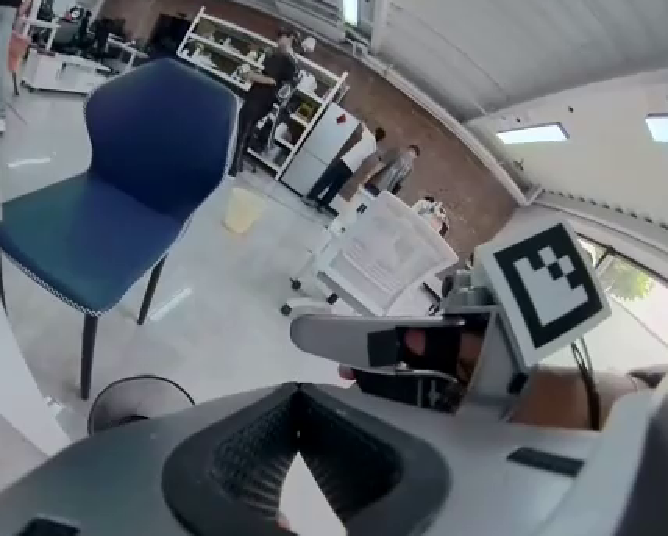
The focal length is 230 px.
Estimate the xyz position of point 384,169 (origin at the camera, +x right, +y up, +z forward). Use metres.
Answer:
(0.710, 1.323, 3.090)

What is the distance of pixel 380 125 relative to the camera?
3721 mm

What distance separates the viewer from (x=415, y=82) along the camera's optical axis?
3320 millimetres

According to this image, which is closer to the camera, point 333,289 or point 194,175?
point 194,175

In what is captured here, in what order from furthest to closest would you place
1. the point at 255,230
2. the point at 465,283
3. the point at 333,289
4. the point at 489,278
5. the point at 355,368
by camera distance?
the point at 255,230 > the point at 333,289 > the point at 465,283 > the point at 355,368 > the point at 489,278

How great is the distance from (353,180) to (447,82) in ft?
7.169

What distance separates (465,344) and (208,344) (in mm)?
961

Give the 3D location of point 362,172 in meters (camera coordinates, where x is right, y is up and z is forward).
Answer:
(0.524, 1.629, 3.932)

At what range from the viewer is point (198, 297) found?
0.978 metres

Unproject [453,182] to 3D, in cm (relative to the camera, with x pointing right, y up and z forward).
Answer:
(216.6, 151.6, 399.7)

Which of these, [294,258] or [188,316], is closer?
[188,316]

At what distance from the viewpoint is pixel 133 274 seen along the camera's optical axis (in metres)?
0.384

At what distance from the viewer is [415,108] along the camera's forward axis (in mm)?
3594

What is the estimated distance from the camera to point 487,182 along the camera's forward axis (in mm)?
3960

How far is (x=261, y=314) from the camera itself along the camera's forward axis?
1.191 meters

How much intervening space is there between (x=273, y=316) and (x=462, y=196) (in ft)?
13.786

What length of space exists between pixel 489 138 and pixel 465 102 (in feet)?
2.551

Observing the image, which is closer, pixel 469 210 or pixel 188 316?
pixel 188 316

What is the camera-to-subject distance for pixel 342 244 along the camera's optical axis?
1.149 m

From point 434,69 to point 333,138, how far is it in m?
1.900

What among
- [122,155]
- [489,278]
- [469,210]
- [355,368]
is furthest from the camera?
[469,210]

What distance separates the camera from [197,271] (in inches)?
42.95

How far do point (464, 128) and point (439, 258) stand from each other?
3696mm
